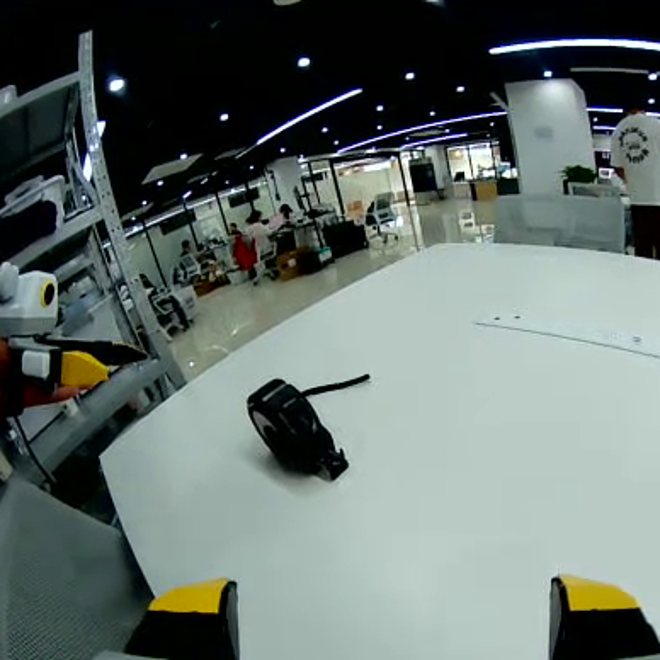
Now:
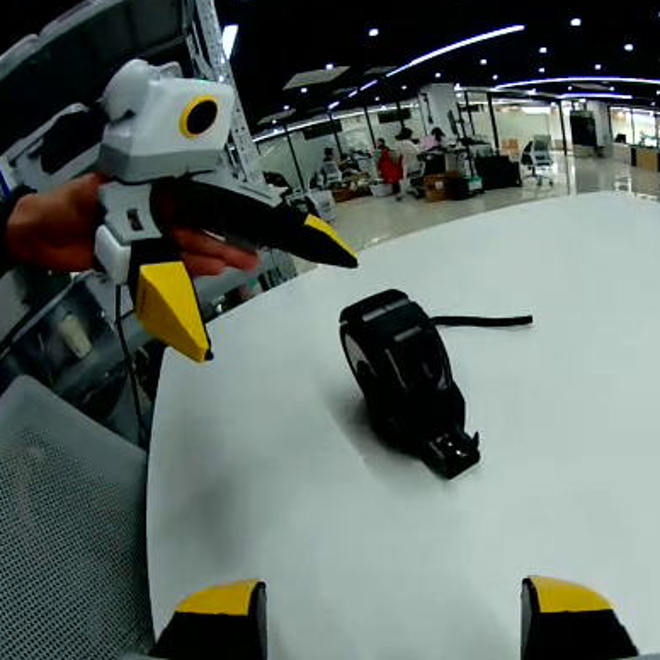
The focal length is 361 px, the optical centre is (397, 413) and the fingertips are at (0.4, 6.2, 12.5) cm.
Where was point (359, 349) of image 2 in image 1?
[264, 418]
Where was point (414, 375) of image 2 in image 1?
[298, 424]
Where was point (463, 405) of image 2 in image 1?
[330, 437]
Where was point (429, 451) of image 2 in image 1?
[318, 467]
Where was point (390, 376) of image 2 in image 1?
[285, 429]
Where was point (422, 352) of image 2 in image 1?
[300, 411]
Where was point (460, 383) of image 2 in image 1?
[326, 425]
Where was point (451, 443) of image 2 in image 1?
[329, 459]
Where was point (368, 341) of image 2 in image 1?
[268, 412]
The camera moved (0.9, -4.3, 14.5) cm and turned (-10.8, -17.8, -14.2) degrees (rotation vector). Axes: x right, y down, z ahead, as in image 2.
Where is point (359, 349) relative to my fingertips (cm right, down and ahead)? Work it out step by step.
Match in image 1: (264, 418)
Lens distortion: too large to triangulate
Estimated depth ≈ 20.8 cm
Right of the camera = (x - centre x) × depth / focal length = (359 - 397) × 20.8 / 361 = -2.2 cm
Down from the camera = (y - centre y) × depth / focal length = (349 - 413) × 20.8 / 361 = -3.7 cm
From the fingertips = (right, down, depth) - fingertips = (-2.2, -3.7, 20.8) - (0.4, 6.2, 12.5) = (-2.6, -9.9, 8.3) cm
Is that point where the fingertips would close? no
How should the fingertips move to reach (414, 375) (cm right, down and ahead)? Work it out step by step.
Match in image 1: (298, 424)
Lens distortion: small
Without the rotation = (298, 424) rotated by (10.8, 17.8, 14.2) degrees = (420, 346)
Disparity in y = 346 - 375 = -29 px
Pixels from centre = 346 - 413 = -67 px
Depth = (focal length × move down - pixels from centre × move ahead) / disparity = (361 × (-4.3) - (-67) × 14.5) / (-29) = (-1552.3 - (-971.5)) / (-29) = -580.8 / (-29) = 20.0 cm
Right of the camera = (x - centre x) × depth / focal length = (414 - 397) × 20.0 / 361 = 0.9 cm
Down from the camera = (y - centre y) × depth / focal length = (375 - 413) × 20.0 / 361 = -2.1 cm
From the fingertips = (right, down, depth) - fingertips = (0.9, -2.1, 20.0) - (0.4, 6.2, 12.5) = (0.5, -8.3, 7.5) cm
Is that point where the fingertips would close? no
